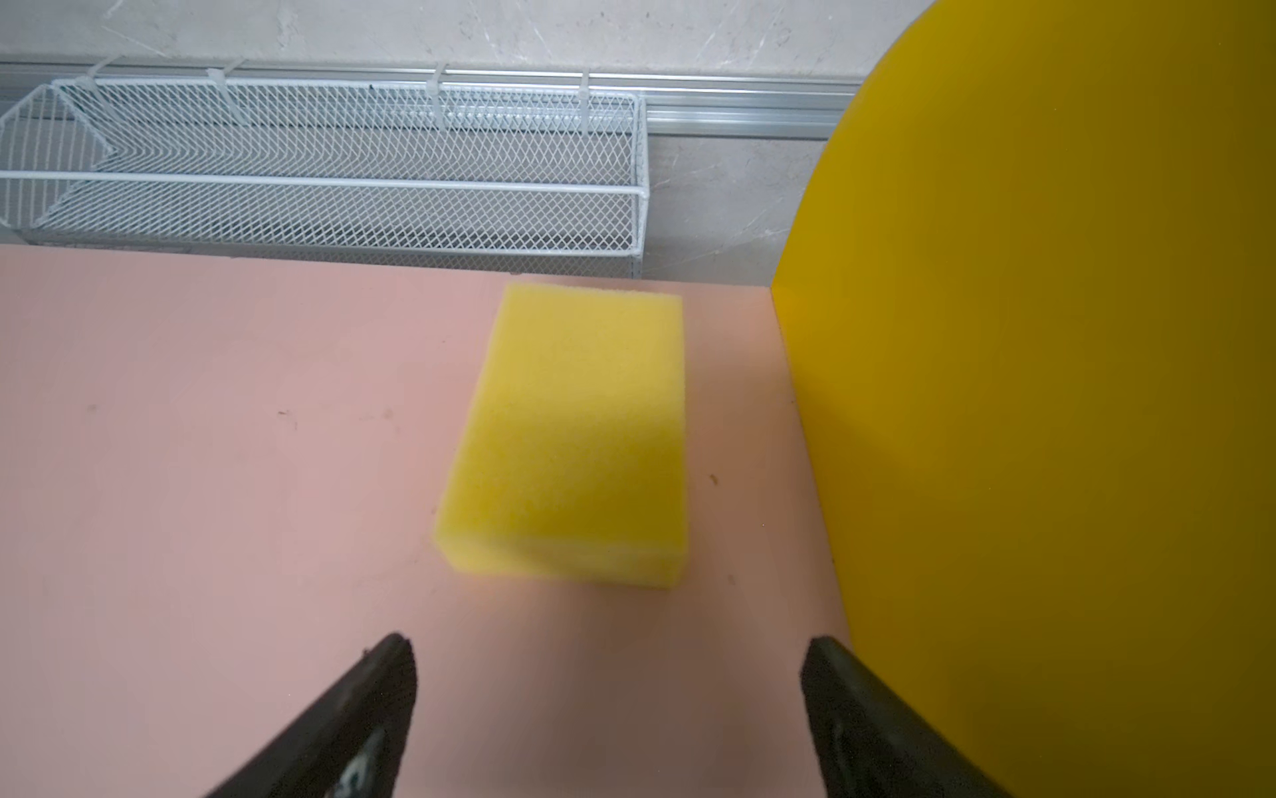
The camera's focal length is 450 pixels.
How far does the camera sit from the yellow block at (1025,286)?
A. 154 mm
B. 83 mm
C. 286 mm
B
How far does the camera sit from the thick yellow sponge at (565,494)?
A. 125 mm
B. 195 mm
A
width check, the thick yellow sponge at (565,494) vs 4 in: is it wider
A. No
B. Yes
A
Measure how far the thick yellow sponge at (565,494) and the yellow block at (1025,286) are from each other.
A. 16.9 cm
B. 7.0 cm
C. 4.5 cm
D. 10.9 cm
D
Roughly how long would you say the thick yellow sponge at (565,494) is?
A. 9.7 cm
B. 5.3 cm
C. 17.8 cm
A
